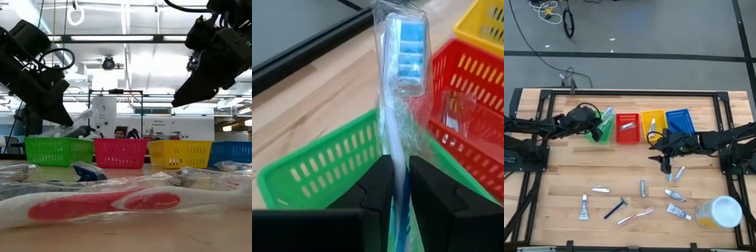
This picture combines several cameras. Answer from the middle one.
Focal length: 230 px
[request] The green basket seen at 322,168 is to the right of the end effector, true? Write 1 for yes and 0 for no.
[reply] 0
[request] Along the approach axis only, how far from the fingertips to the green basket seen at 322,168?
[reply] approximately 56mm
